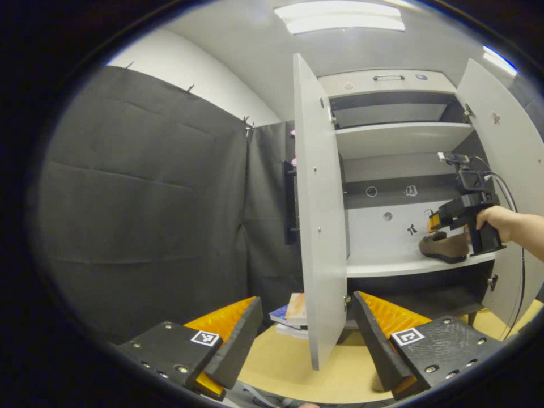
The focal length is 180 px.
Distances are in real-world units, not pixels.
<question>How far is pixel 249,167 from pixel 309,226? Round it. Use a full sentence.</question>
<answer>The real-world distance between pixel 249,167 and pixel 309,226 is approximately 1.13 m.</answer>
<question>How far is pixel 367,211 from pixel 366,145? Round it. Use a full sentence.</question>
<answer>The real-world distance between pixel 367,211 and pixel 366,145 is approximately 0.29 m.</answer>
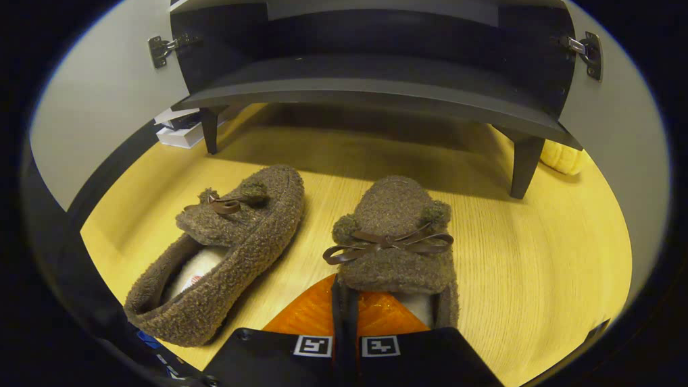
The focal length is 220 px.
<question>How far is pixel 523,159 from pixel 328,146? Round it. Use a full sentence.</question>
<answer>The real-world distance between pixel 523,159 and pixel 328,146 is approximately 0.24 m.</answer>
<question>How far is pixel 324,212 from pixel 373,167? Round it. Use a full sentence.</question>
<answer>The real-world distance between pixel 324,212 and pixel 373,167 is approximately 0.09 m.</answer>
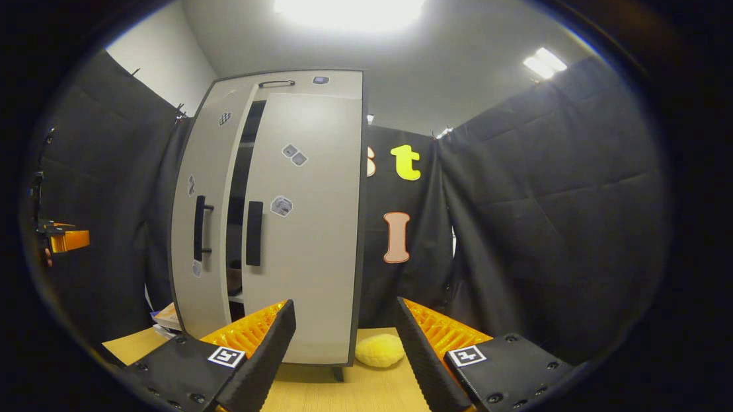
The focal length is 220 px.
<question>How far is the pale shoe cabinet at pixel 291,221 from the yellow fluffy ball at pixel 379,351? Round it. Use a full sentence.</question>
<answer>The real-world distance between the pale shoe cabinet at pixel 291,221 and the yellow fluffy ball at pixel 379,351 is approximately 0.58 m.</answer>
<question>How far is pixel 323,142 from pixel 345,196? Round it. Use a full sentence.</question>
<answer>The real-world distance between pixel 323,142 and pixel 345,196 is approximately 0.16 m.</answer>
